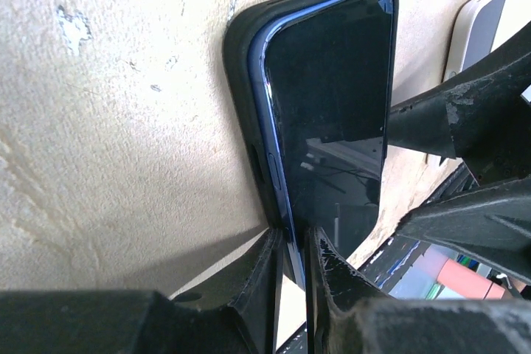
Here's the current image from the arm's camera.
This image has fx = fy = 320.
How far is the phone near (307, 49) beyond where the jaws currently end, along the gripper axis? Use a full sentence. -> Looking down the gripper's axis, the fingertips are behind the phone near (307, 49) by 1.8 cm.
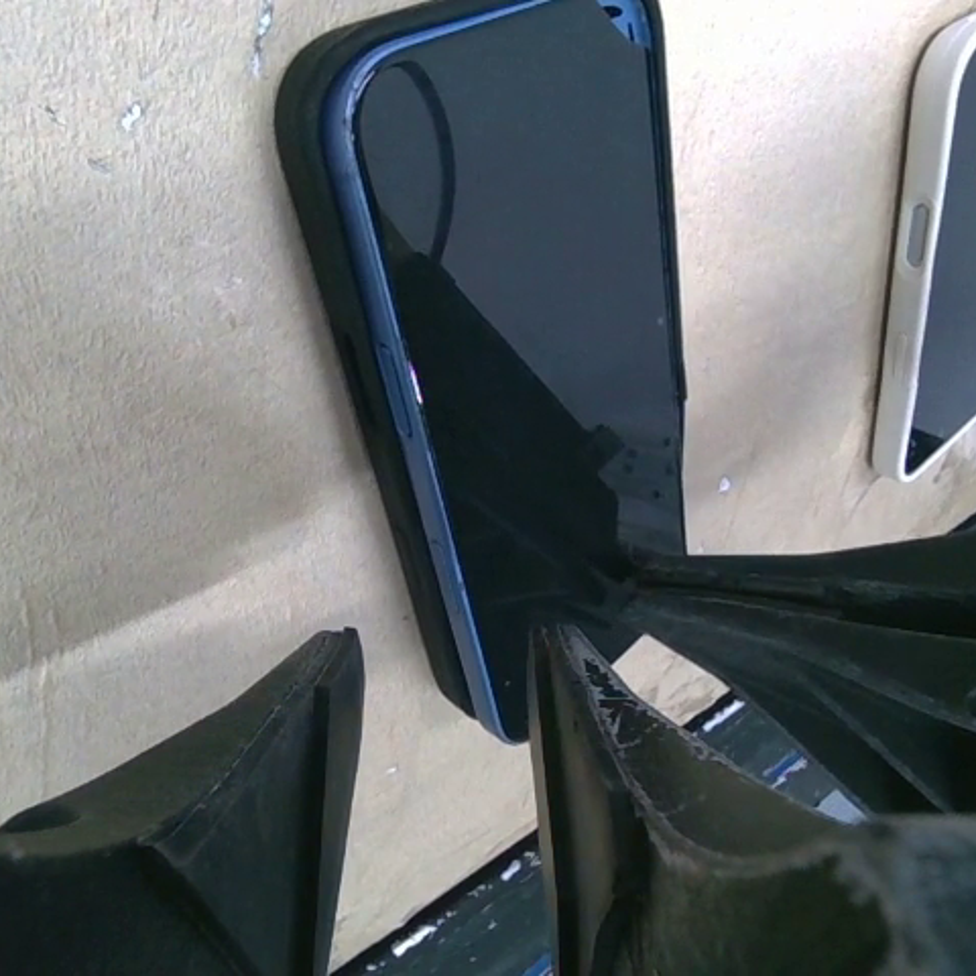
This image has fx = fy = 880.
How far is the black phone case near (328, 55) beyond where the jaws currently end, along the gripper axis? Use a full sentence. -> Looking down the gripper's axis, the fingertips are behind the black phone case near (328, 55) by 5.1 cm.
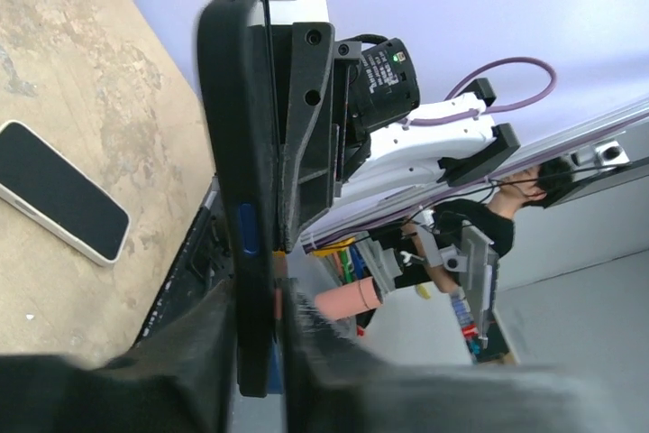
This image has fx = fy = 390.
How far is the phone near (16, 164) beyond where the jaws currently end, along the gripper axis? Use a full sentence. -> Looking down the gripper's axis, the fingertips are behind the phone near (16, 164) by 17.7 cm.
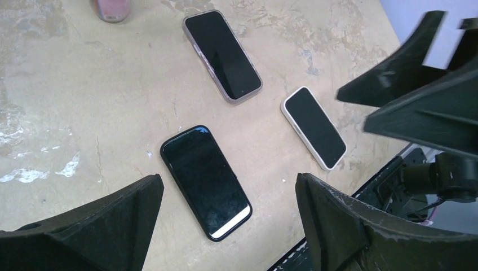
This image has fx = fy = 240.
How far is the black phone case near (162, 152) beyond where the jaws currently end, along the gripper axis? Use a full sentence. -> Looking down the gripper's axis, the fingertips are behind the black phone case near (162, 152) by 11.7 cm.
